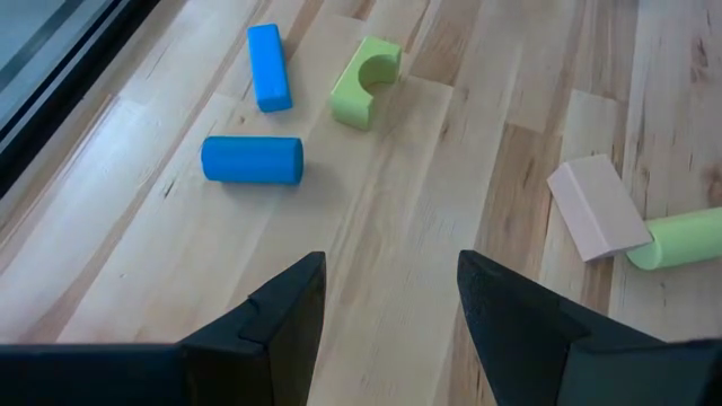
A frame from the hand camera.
Hey, can you tell me if the blue bar is wider than 1.2 cm? Return a boolean. true
From the camera's view, to reach the blue bar, which way must the tan block seen at (x=597, y=208) travel horizontally? left
Image-space vertical direction of the green arch relative to the green cylinder seen at (x=677, y=239): up or down? up
Locate the tan block seen at (x=597, y=208) first; is the green arch on its left or right side in the image? left
Given the blue bar, is the green cylinder seen at (x=677, y=239) left or right of it in the image? right
When the tan block seen at (x=597, y=208) is moved to the blue cylinder seen at (x=253, y=160), does it go right or left in the photo? left
From the blue bar, is the tan block seen at (x=597, y=208) down or up in the frame? down
